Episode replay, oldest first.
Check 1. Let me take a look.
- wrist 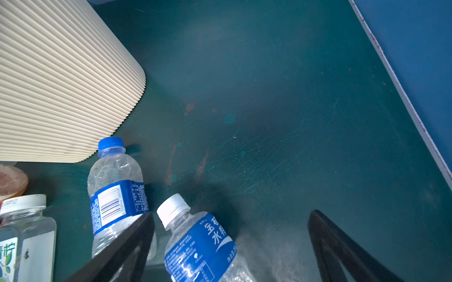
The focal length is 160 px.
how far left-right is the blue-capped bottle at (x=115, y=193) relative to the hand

12.7 centimeters left

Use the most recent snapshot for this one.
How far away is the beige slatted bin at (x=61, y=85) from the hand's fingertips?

Around 21.5 centimeters

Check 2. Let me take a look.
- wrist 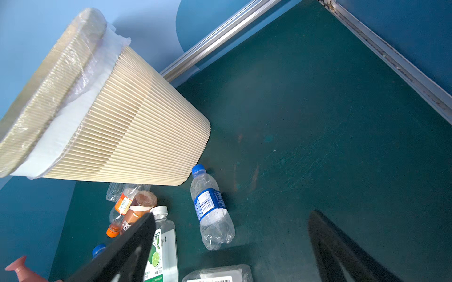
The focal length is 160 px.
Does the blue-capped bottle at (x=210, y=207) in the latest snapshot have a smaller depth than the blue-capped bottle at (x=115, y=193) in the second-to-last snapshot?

No

